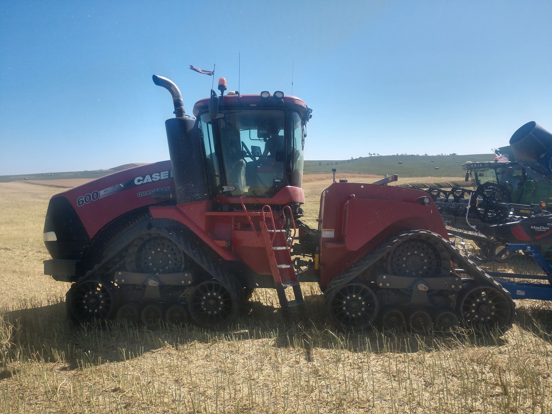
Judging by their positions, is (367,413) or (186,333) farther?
(186,333)

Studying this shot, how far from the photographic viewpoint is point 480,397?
2830 mm

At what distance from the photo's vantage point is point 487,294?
4.07 meters

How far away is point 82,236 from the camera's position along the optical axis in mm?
4977

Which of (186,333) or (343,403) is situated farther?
(186,333)

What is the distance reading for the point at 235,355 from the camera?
3705 mm

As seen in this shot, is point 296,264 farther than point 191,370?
Yes

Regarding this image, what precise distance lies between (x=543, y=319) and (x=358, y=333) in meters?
2.69

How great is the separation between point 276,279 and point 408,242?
1660 millimetres

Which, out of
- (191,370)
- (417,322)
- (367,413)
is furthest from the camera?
(417,322)

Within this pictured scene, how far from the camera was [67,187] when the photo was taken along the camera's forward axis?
39844 mm

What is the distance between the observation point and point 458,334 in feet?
13.2

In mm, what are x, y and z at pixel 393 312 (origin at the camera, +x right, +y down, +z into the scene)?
(1402, 1263, 4105)

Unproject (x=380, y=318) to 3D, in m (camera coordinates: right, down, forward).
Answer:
(1.26, 1.35, 4.15)

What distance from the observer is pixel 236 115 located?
15.0ft

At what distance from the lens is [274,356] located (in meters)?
3.65

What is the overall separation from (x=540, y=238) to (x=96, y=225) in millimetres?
6774

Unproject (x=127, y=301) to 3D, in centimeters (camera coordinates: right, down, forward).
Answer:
(-200, 127, 462)

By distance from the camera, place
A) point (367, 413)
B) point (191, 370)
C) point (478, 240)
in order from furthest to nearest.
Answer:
point (478, 240)
point (191, 370)
point (367, 413)

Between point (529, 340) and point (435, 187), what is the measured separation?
451 inches

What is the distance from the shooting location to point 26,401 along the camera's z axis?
10.0ft

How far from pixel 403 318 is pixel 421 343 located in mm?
340

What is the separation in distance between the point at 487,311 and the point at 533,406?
1562mm
